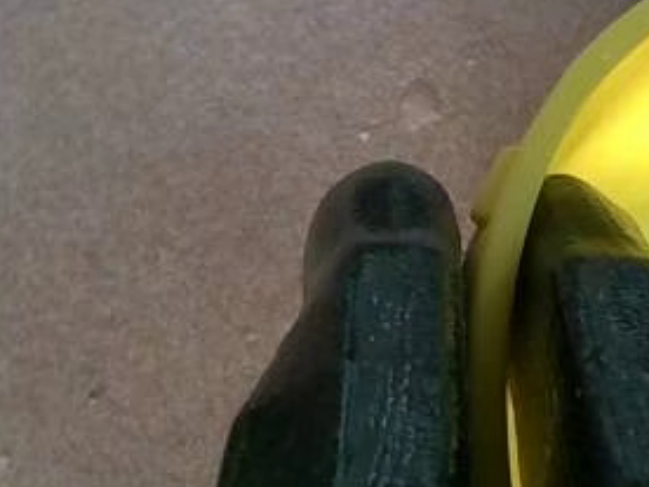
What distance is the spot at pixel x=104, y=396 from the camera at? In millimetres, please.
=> Around 146 mm.
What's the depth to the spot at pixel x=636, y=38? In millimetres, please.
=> Approximately 100 mm.
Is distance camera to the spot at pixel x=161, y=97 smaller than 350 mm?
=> yes
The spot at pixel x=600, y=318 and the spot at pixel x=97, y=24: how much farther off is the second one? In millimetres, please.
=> Close to 103 mm.
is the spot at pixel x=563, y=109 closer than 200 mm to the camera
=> yes
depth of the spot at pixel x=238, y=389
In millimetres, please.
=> About 147 mm.
